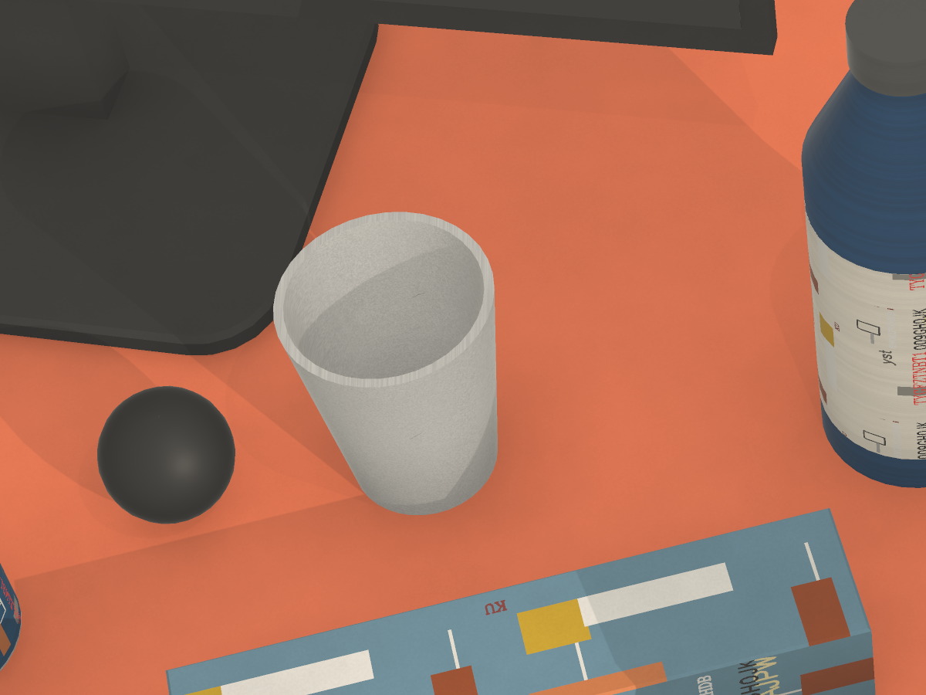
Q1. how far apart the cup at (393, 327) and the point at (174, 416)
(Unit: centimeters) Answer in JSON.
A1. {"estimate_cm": 7.4}

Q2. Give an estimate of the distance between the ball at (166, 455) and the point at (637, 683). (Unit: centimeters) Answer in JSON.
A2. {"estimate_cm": 16.8}

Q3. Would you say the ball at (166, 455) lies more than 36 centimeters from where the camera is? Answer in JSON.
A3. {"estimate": true}

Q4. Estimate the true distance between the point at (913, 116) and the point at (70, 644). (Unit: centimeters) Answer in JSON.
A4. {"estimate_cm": 30.8}

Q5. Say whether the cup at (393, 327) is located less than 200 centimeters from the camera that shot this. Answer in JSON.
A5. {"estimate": true}

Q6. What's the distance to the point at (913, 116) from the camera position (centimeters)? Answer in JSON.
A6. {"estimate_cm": 75.3}

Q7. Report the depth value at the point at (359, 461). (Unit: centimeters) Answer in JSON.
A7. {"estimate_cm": 86.2}

